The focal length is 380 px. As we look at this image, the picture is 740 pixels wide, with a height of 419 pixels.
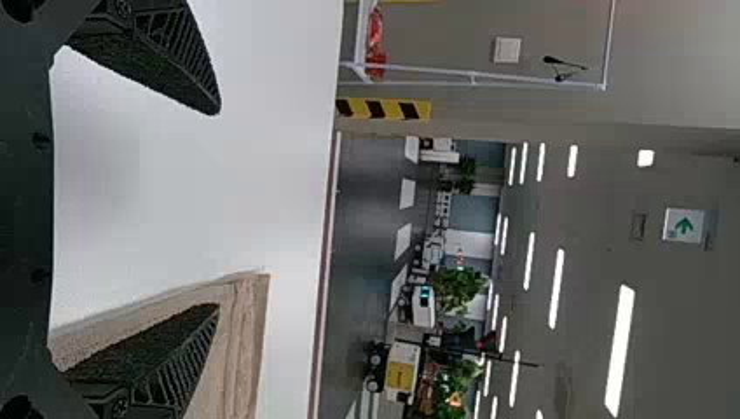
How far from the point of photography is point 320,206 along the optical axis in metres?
0.539

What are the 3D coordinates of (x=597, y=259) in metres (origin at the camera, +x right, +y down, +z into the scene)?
(2.771, 0.625, 4.572)

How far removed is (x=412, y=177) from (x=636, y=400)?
5.420m

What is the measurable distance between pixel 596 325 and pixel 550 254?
8.596 ft

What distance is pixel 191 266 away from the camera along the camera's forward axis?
285mm

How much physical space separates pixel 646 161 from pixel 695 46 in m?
2.119

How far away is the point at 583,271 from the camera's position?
16.486 ft

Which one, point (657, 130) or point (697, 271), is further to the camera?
point (697, 271)

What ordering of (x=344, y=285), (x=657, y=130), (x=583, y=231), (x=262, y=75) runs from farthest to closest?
(x=583, y=231)
(x=344, y=285)
(x=657, y=130)
(x=262, y=75)

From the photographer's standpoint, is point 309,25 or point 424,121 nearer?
point 309,25

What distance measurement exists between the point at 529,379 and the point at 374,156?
556.4cm

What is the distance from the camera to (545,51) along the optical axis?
1908 mm

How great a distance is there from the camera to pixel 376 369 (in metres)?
5.256

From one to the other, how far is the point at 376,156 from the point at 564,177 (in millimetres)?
3753

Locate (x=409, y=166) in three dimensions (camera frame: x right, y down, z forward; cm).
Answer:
(77.0, -81.5, 748.5)

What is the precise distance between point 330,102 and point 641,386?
4.018 metres

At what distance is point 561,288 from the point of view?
5.919 meters

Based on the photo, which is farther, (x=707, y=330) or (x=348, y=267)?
(x=348, y=267)

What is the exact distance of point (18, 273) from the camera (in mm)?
95

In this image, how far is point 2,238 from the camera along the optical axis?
93 mm

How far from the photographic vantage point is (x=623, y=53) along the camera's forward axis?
182.6 centimetres

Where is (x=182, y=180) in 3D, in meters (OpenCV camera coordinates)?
(-0.134, -0.019, 0.268)

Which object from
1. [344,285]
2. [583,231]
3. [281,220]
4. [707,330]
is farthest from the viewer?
[583,231]
